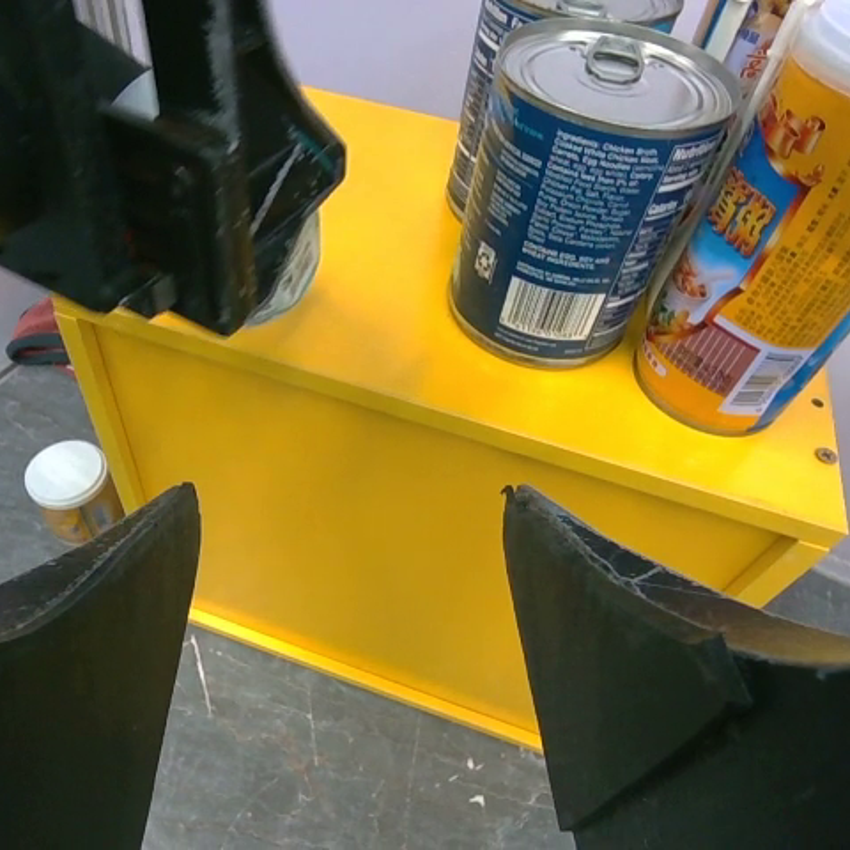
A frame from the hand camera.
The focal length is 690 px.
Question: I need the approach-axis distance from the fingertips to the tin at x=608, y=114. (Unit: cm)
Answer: About 14.5 centimetres

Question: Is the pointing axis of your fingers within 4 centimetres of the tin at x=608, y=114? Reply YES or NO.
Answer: NO

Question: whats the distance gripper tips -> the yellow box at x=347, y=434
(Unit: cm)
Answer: About 17.2 centimetres

